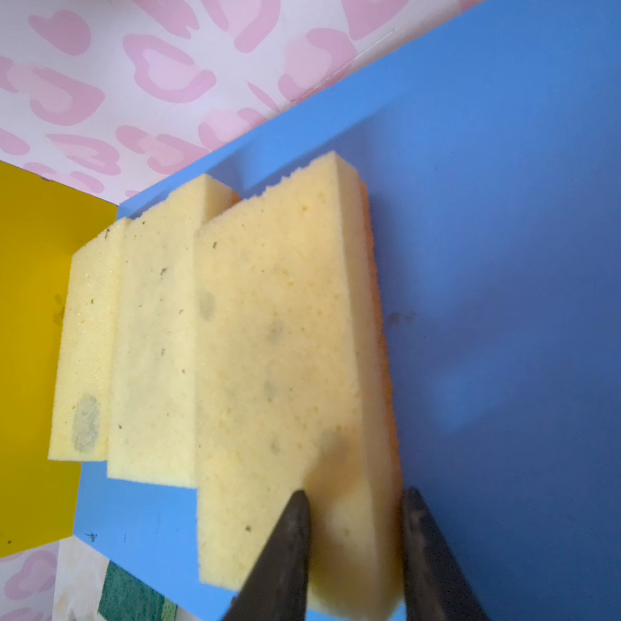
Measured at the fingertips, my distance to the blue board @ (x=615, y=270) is 3.4 inches.
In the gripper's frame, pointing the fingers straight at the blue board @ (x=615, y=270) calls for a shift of 2.4 inches to the right and 2.3 inches up.
